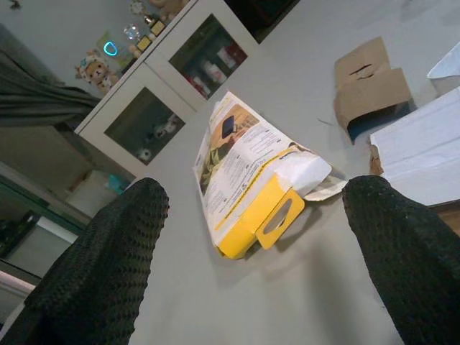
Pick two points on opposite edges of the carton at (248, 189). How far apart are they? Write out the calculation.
True span ~ 10.4 cm
Edges: (212, 241), (287, 136)
Span in pixels = sqrt((287 - 212)**2 + (241 - 136)**2) = 129 px
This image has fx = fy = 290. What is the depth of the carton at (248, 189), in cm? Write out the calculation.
Depth = focal length * true span / span in pixels = 290 * 10.4 / 129 = 23.4 cm
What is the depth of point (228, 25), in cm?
103.6
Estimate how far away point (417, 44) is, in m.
0.253
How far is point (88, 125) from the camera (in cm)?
101.8
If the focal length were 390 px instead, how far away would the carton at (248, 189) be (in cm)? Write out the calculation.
Depth = focal length * true span / span in pixels = 390 * 10.4 / 129 = 31.4 cm
